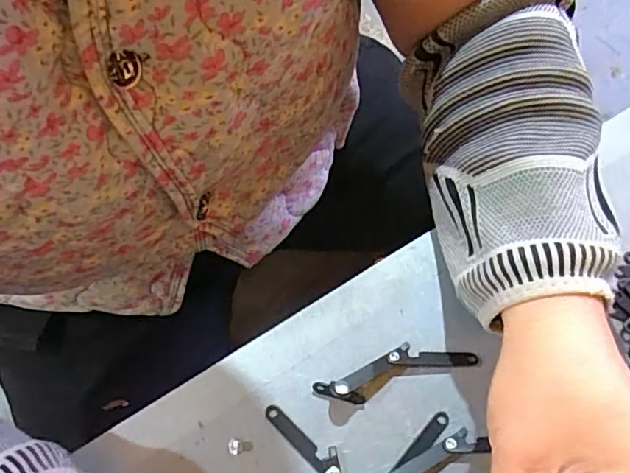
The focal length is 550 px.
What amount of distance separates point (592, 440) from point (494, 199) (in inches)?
4.69

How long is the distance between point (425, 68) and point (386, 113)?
15.2cm

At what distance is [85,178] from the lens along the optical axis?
0.840 ft

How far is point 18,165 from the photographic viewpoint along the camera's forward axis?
23.1 cm

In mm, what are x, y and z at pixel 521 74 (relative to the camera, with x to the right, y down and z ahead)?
(109, -86, 290)

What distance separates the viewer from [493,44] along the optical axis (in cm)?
30.7

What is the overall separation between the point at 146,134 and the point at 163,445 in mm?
163

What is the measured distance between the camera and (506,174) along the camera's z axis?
276 millimetres

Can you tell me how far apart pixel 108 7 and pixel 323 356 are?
0.670 feet

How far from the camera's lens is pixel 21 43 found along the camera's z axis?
207 millimetres

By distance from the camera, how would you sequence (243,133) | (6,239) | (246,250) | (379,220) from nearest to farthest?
1. (6,239)
2. (243,133)
3. (246,250)
4. (379,220)

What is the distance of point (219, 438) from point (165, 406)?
3.5 centimetres

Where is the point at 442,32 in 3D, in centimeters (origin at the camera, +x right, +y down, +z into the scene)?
(7.5, -12.0, 32.2)

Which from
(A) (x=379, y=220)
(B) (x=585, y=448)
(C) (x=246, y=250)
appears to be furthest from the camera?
(A) (x=379, y=220)

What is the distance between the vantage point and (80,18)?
218mm

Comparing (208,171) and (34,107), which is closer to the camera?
(34,107)

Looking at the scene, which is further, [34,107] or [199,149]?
[199,149]

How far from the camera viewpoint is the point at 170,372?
0.47 meters

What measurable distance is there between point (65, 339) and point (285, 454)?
0.23 metres

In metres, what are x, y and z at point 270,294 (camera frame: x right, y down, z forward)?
(-0.050, 0.065, 0.621)

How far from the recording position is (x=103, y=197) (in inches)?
10.72

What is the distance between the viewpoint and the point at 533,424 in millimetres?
214

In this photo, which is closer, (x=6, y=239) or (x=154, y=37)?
(x=154, y=37)
